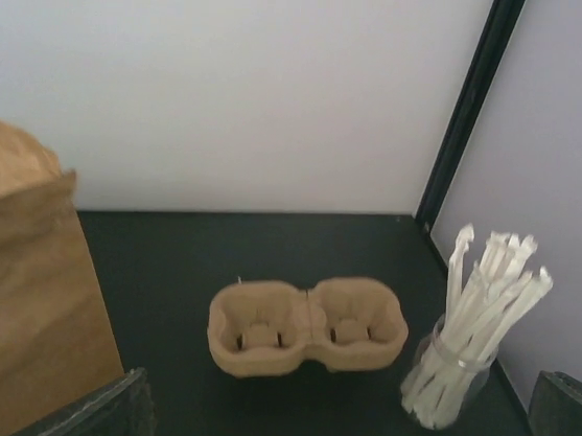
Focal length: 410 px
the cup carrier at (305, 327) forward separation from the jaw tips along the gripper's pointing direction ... 11.4 inches
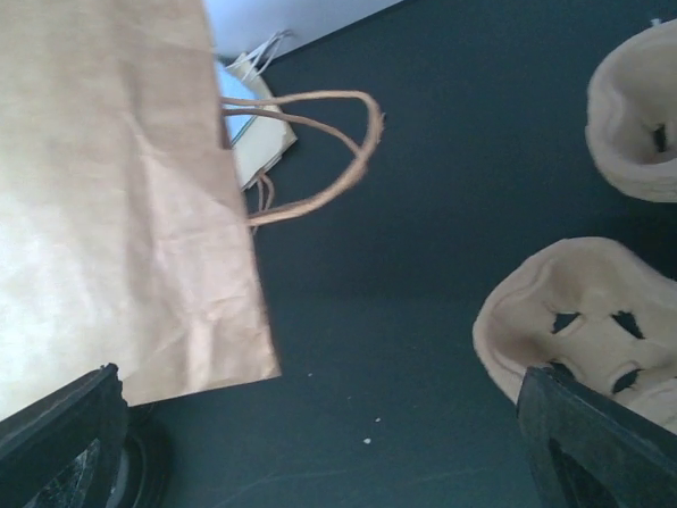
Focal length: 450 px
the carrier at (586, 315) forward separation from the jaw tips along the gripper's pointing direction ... 6.4 inches
